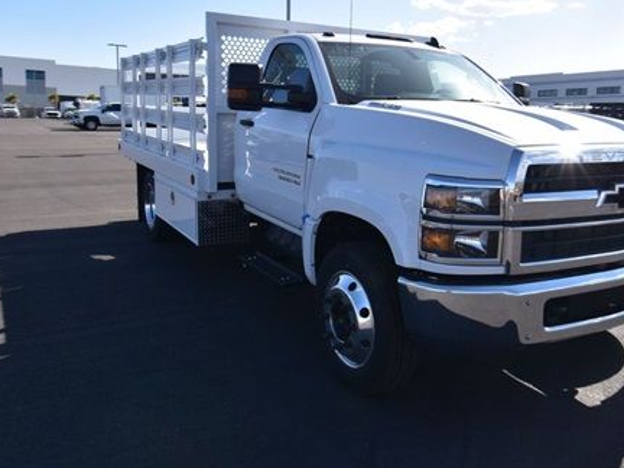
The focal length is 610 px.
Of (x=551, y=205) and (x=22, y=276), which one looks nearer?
(x=551, y=205)

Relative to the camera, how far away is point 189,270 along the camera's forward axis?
656 cm

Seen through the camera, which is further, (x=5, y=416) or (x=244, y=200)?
(x=244, y=200)

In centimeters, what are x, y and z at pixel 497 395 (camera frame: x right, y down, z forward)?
(116, 100, 381)

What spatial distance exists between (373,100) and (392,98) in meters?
0.19

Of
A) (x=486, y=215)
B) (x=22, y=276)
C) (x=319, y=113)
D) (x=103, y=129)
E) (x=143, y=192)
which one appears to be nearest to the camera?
(x=486, y=215)

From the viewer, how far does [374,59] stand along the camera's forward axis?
4.49 m

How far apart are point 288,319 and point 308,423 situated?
169 cm

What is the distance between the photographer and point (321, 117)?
13.3ft

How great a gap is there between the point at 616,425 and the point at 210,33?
4235 mm

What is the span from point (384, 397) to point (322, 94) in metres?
2.01

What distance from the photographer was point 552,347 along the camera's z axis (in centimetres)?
447

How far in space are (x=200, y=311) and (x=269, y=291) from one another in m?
0.81

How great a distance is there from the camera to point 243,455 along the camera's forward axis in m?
3.15

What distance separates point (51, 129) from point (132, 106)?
38.4m

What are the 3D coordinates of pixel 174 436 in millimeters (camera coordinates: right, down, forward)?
(-720, 1063, 3336)

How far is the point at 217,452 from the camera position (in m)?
3.18

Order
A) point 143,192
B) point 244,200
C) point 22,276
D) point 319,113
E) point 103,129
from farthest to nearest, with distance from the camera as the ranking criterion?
point 103,129 > point 143,192 > point 22,276 > point 244,200 > point 319,113

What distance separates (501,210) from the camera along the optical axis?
2.88 metres

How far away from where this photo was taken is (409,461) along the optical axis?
10.2 feet

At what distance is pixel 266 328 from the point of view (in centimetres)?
490

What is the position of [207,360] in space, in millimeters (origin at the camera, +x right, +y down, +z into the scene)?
(-711, 859, 4297)

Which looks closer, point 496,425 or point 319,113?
point 496,425
